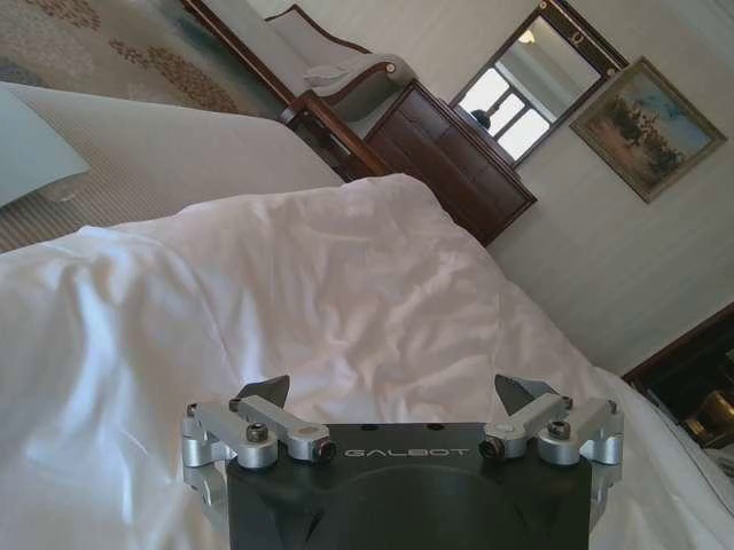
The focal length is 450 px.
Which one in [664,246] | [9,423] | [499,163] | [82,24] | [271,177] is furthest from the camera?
[664,246]

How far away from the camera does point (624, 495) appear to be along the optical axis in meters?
0.853

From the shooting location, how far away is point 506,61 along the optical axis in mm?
3239

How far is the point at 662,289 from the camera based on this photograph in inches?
134.05

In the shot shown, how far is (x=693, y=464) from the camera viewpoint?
4.042ft

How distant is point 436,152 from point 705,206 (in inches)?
77.50

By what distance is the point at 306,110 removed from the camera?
1.757 m

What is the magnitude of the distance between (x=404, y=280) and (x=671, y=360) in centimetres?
341.6

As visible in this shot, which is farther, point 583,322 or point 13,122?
point 583,322

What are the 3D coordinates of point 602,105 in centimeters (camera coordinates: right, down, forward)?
(164.8, -125.3, 318.2)

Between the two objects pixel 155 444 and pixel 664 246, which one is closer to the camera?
pixel 155 444

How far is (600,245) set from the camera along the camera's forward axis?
11.273 feet

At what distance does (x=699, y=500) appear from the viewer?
1.105 meters

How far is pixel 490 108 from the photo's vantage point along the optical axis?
335.2 centimetres

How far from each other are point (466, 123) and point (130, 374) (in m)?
3.050

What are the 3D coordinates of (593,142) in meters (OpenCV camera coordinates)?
(1.618, -1.015, 3.257)

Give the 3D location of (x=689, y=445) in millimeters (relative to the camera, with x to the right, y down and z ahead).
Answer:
(1018, 518, 1431)

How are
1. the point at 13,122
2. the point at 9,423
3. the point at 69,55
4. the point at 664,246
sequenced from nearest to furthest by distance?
1. the point at 9,423
2. the point at 13,122
3. the point at 69,55
4. the point at 664,246

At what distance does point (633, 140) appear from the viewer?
319.3cm

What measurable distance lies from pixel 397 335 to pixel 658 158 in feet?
11.014

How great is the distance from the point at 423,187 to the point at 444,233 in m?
0.300

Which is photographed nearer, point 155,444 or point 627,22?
point 155,444

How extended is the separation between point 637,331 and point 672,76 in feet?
6.082
